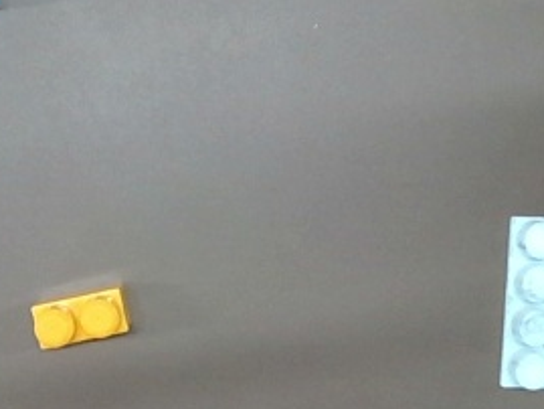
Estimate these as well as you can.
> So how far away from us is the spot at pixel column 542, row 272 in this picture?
It's about 59.1 centimeters away.
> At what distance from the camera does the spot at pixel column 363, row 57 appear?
Somewhere near 58.2 centimeters.
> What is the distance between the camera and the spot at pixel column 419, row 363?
Approximately 59.7 centimeters.
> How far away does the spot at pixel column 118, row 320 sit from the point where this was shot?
Looks like 52.3 centimeters.
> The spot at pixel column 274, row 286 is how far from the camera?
Approximately 57.9 centimeters.
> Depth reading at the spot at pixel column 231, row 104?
It's 57.0 centimeters away.
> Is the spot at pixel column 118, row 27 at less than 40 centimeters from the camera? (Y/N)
N
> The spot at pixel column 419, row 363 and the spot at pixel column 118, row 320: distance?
They're about 23.0 centimeters apart.
